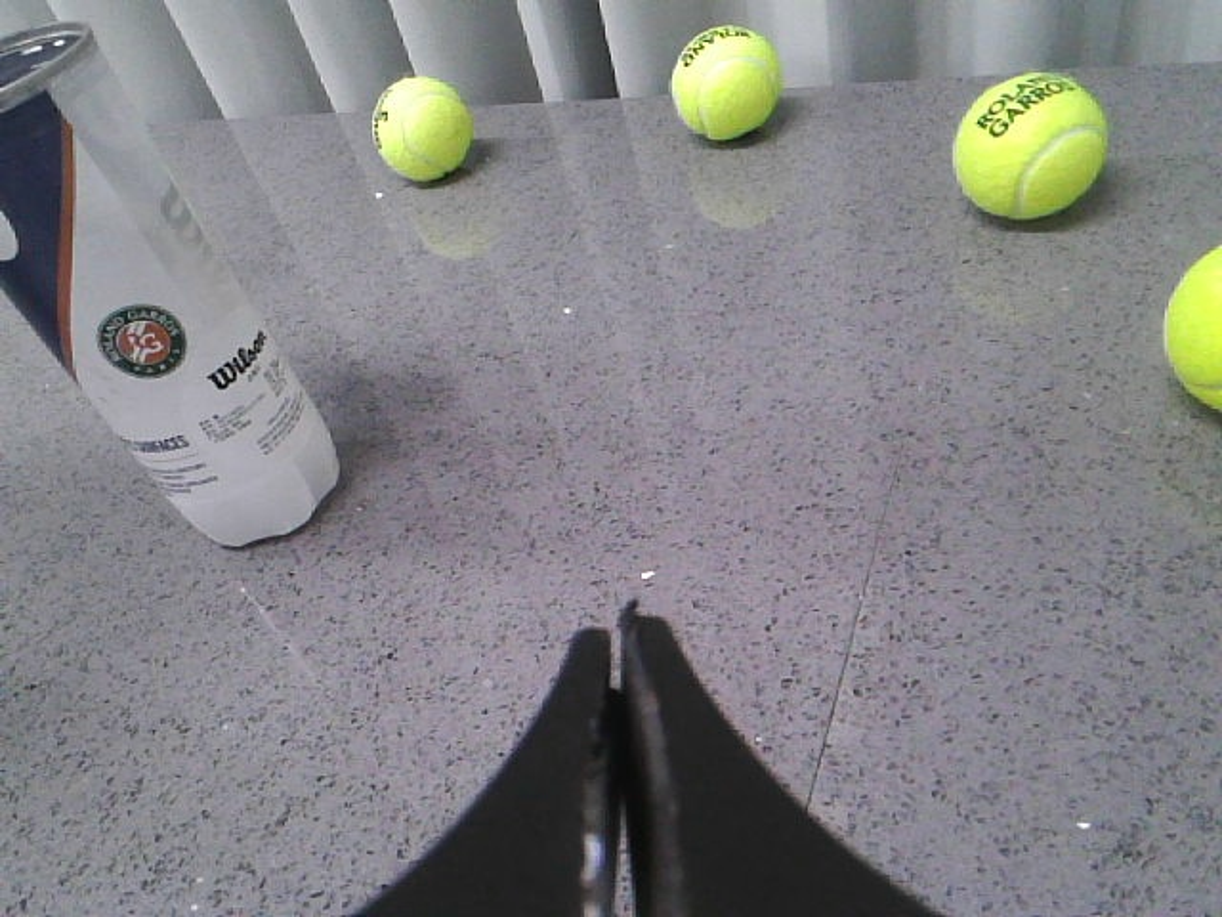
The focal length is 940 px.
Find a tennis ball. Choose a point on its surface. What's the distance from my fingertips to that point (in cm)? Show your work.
Where the fingertips would meet: at (629, 694), depth ≈ 11.7 cm
Tennis ball: at (1033, 134), depth ≈ 43.7 cm
Forward = object depth − fingertip depth = 43.7 − 11.7 = 32.0 cm
Right of the fingertips ≈ 19.4 cm
Down from the fingertips ≈ -17.1 cm
Distance = √(forward² + right² + down²) = √(32.0² + 19.4² + (-17.1)²) = 41.1 cm
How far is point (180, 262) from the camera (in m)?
0.346
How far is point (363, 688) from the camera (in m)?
0.351
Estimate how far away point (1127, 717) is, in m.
0.279
